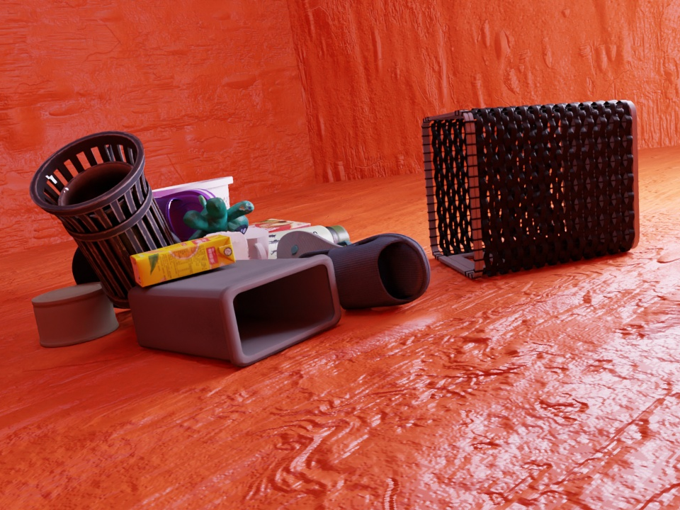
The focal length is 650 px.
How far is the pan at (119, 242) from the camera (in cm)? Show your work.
Opposite edges: (78, 276), (166, 222)
Real size ≈ 17.1 cm
Size in the image = √((166 - 78)² + (276 - 222)²) = 103 px
Distance = focal length · real size / size in the image = 650 · 17.1 / 103 = 107.9 cm
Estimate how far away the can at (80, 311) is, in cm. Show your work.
Opposite edges: (36, 324), (113, 307)
Real size ≈ 12.9 cm
Size in the image = √((113 - 36)² + (324 - 307)²) = 79 px
Distance = focal length · real size / size in the image = 650 · 12.9 / 79 = 106.1 cm
